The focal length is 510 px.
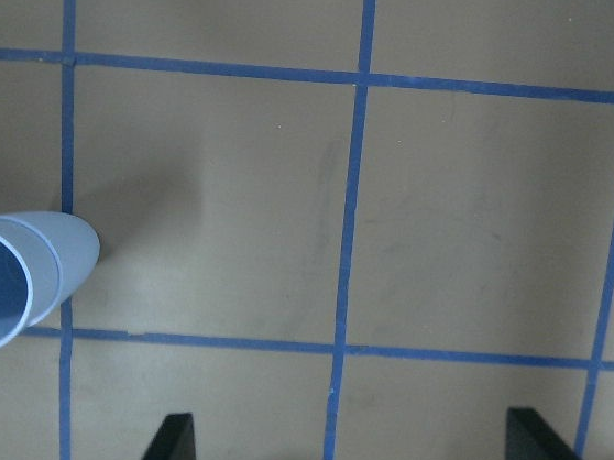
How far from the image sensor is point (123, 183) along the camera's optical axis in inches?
17.17

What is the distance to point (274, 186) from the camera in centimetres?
43.7

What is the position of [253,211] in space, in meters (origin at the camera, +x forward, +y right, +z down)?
(0.440, -0.046, -0.016)

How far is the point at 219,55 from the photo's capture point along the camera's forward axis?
420 mm

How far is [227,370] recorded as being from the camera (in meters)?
0.46

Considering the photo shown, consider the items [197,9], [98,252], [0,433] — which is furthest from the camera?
[0,433]

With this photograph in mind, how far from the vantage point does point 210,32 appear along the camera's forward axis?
417mm

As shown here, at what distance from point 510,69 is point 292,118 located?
18.4 centimetres

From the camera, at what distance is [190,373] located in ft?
1.52

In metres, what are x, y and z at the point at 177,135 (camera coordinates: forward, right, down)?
(0.430, -0.108, -0.079)

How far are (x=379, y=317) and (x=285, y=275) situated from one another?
0.09 metres

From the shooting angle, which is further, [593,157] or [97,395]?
[97,395]

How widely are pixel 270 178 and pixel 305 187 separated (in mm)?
31

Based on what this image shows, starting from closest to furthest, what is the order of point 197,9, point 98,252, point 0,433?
point 197,9
point 98,252
point 0,433

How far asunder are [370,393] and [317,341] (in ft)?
0.23

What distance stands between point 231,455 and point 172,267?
7.32 inches

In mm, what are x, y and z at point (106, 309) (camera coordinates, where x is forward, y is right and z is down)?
(454, -178, 71)

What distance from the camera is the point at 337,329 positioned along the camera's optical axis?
1.502 feet

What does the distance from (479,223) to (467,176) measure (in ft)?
0.14

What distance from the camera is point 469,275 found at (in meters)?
0.45

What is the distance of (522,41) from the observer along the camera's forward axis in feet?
1.38

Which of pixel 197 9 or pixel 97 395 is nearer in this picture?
pixel 197 9

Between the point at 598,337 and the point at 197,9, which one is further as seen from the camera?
the point at 598,337
